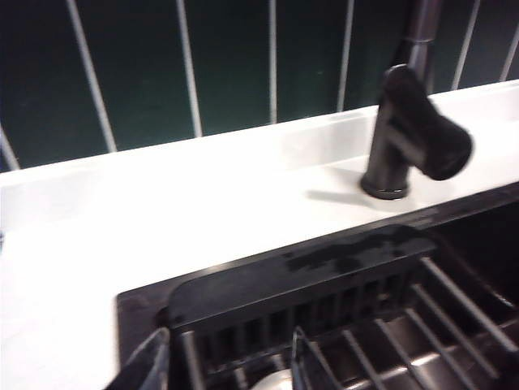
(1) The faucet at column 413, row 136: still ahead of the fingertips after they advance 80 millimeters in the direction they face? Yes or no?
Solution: yes
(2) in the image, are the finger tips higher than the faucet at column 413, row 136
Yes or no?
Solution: no
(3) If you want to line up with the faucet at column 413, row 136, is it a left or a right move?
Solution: right
